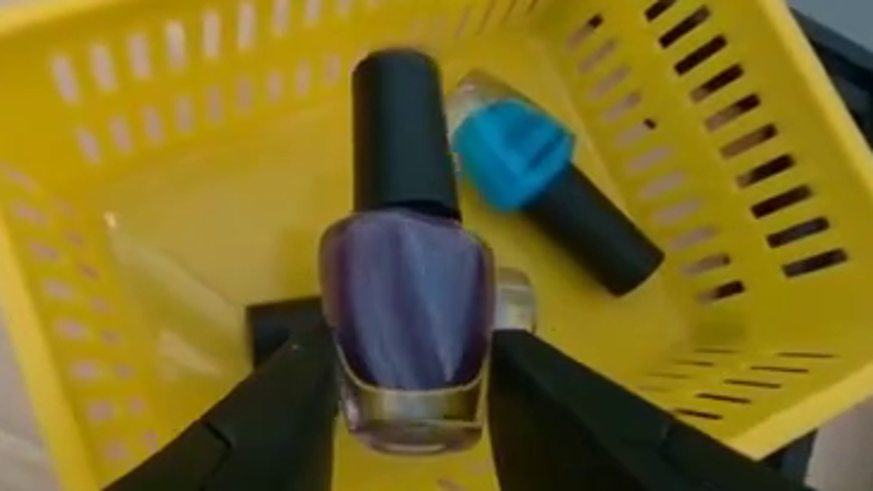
Camera distance of the blue bottle near column 533, row 182?
~17.4 cm
How long is the purple nail polish bottle near column 406, row 320, as best you can tell?
~5.2 cm
How wide do my fingers need to spread to hold the purple nail polish bottle near column 406, row 320?
~2.2 cm
I'm trying to tell which is farther from the camera, the purple nail polish bottle near column 406, row 320 or the yellow bin.
the yellow bin
